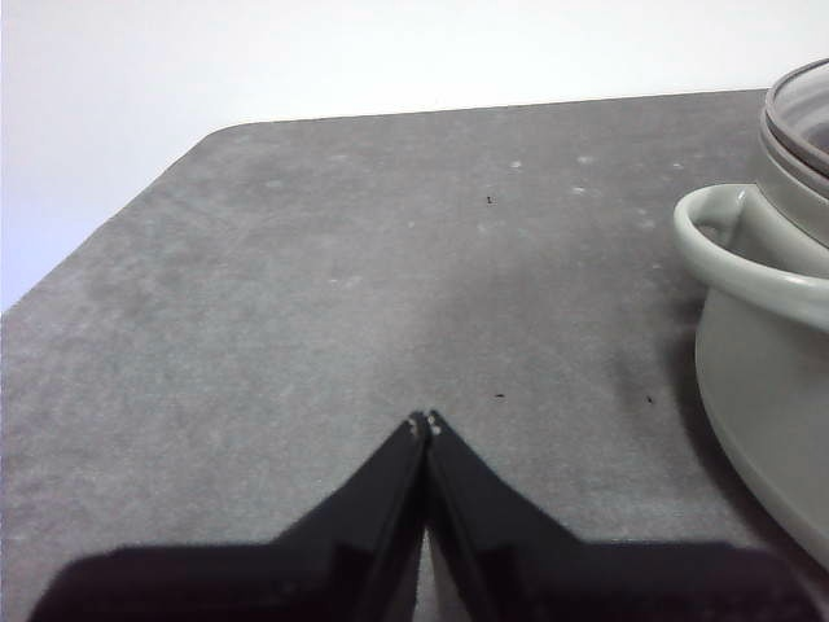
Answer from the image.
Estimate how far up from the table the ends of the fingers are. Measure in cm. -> 11.5cm.
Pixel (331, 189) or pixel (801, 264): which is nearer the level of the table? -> Pixel (331, 189).
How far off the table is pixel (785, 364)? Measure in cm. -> 8.3cm.
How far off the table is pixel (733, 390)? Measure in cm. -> 5.2cm.
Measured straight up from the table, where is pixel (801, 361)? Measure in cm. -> 9.0cm.
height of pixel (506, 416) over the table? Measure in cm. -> 0.0cm.
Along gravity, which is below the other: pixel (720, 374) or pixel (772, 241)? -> Pixel (720, 374).
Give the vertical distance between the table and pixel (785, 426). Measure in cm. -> 6.2cm.
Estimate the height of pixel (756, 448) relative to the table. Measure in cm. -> 4.2cm.
